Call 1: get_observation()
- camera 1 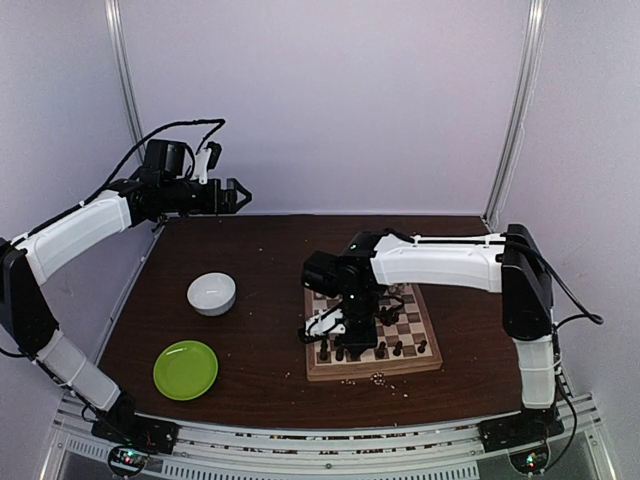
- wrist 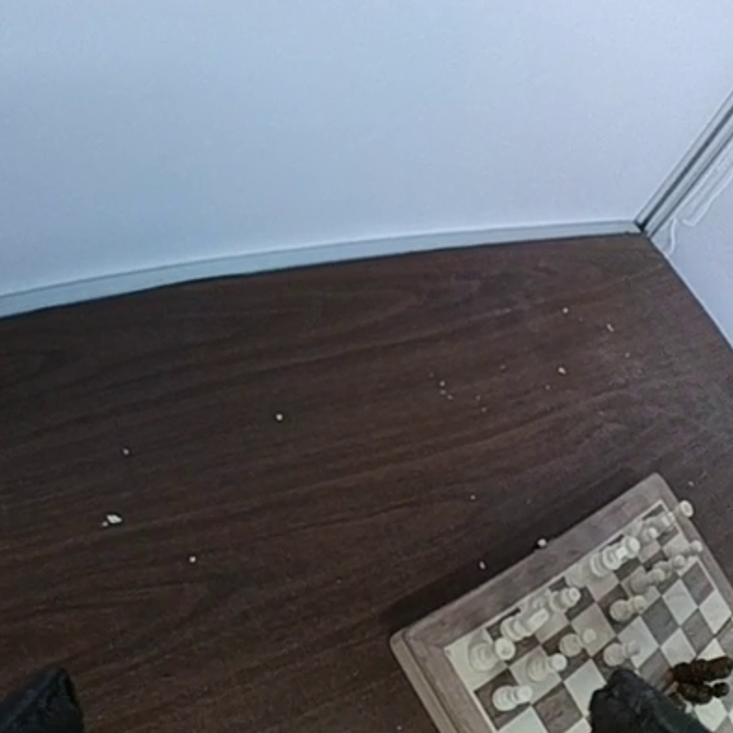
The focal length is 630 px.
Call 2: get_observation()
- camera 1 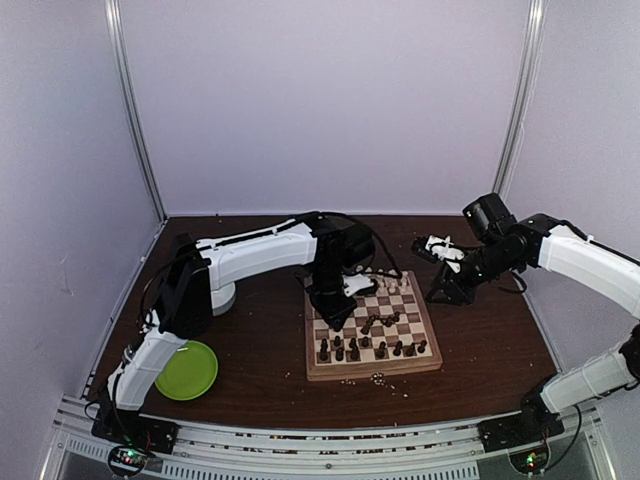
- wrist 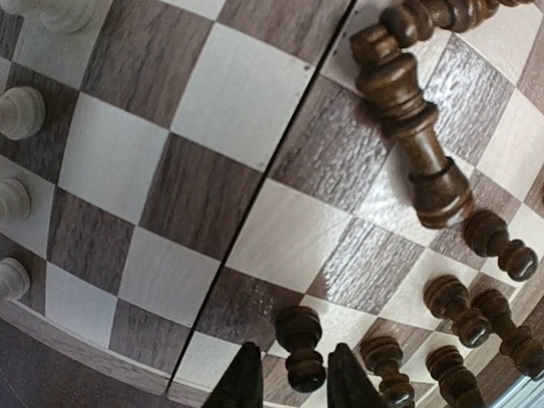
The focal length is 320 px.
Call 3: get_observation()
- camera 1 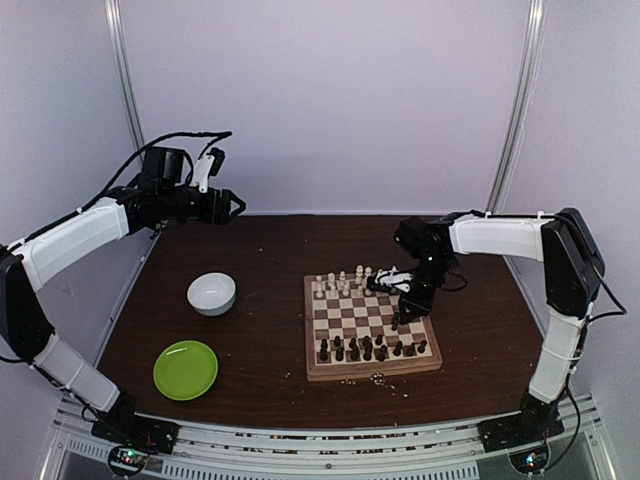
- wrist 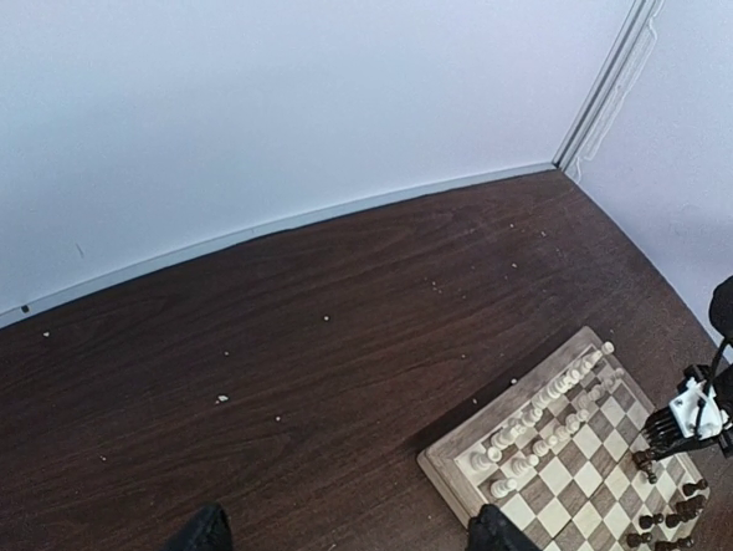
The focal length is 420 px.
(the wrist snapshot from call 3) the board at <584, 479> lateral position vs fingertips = Right: 236 millimetres
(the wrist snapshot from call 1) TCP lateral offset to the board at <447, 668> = Right: 66 millimetres
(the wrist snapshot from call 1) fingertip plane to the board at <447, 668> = 187 millimetres
